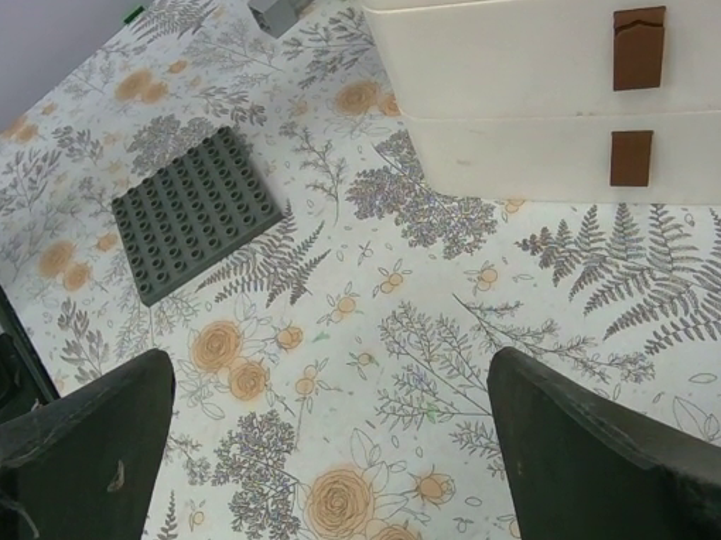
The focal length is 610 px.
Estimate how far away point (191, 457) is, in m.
0.394
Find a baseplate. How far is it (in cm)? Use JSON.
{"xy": [201, 207], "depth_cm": 49.9}
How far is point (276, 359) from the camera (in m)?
0.408
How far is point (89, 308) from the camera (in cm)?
50.0
